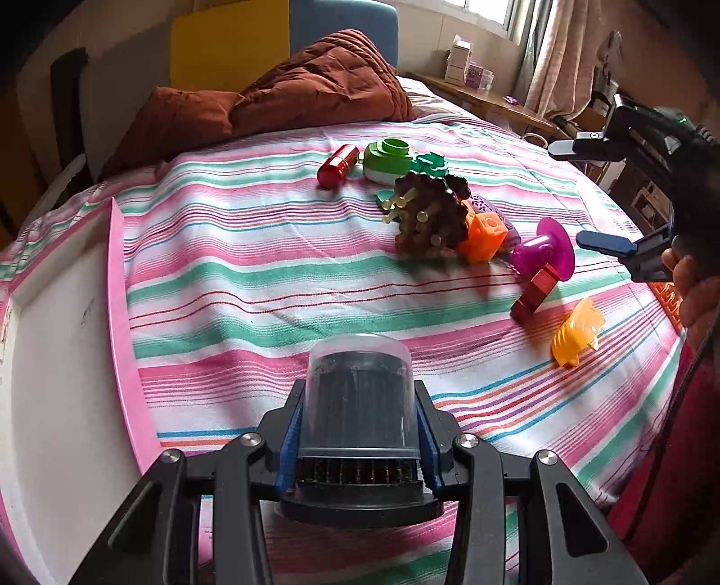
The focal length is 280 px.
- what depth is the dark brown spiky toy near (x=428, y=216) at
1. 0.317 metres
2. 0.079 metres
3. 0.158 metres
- 3
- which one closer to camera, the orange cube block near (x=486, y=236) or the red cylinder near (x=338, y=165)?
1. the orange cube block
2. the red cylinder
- 1
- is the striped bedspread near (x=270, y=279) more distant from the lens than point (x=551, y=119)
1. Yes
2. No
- 2
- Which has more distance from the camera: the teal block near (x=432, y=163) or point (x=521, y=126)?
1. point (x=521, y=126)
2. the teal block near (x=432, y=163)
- 1
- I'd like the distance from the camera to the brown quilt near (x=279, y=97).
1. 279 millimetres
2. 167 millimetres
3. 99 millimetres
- 1
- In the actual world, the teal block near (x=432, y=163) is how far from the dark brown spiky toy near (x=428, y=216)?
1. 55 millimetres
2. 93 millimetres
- 1
